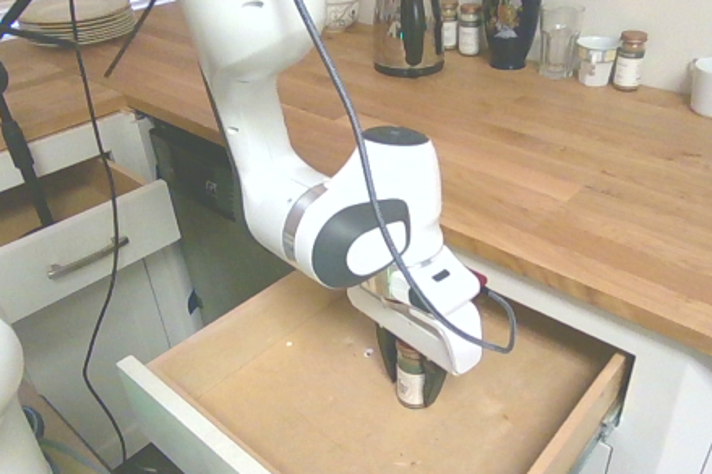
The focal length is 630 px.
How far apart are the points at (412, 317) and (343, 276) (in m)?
0.159
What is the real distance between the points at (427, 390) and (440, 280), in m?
0.168
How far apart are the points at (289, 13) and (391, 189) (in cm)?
20.6
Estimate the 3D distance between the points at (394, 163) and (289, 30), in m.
0.186
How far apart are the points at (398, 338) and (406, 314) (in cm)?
7.2
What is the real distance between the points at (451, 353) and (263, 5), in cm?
39.3
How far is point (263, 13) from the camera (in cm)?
43.5
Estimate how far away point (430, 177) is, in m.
0.626
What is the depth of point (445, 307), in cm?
63.6
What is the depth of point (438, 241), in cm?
66.9
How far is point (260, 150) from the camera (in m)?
0.605
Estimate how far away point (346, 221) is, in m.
0.559
